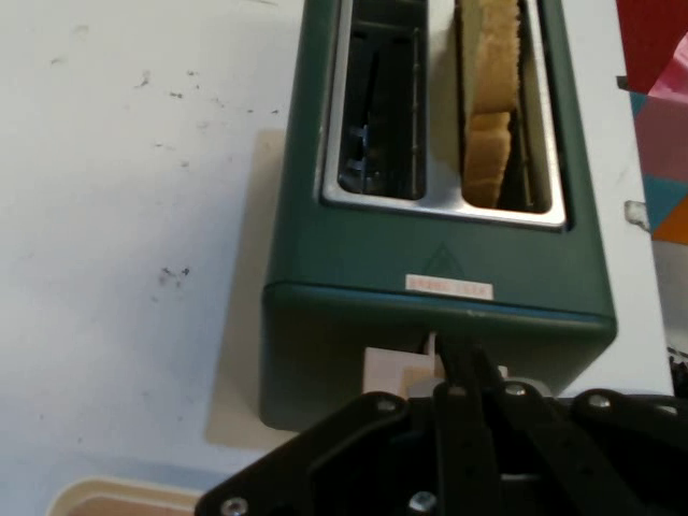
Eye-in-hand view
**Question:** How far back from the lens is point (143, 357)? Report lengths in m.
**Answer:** Estimated at 0.366 meters.

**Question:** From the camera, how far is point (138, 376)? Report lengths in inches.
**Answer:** Close to 14.2 inches.

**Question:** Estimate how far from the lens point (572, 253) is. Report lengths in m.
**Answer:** Roughly 0.237 meters.

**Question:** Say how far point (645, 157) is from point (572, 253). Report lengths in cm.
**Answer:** approx 83.7 centimeters

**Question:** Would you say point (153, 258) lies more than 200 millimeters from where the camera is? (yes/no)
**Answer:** Yes

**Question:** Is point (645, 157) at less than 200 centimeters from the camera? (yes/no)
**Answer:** Yes

